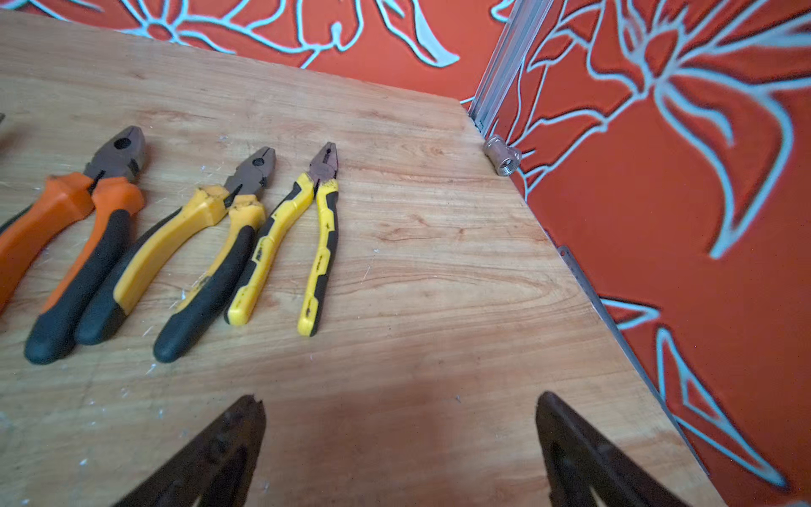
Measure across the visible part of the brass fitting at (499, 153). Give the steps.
Actual size ≈ 5.1 cm
Edges: (487, 140), (516, 170)
Size in the image = sqrt((516 - 487)^2 + (170 - 140)^2) = 42 px
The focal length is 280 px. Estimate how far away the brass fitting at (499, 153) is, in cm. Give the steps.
Depth = focal length * actual size / size in the image = 280 * 5.1 / 42 = 34.0 cm
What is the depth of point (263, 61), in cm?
37.1
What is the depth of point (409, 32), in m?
0.422
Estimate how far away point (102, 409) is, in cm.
12.6
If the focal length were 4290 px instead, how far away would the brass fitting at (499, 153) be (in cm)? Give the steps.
Depth = focal length * actual size / size in the image = 4290 * 5.1 / 42 = 520.9 cm
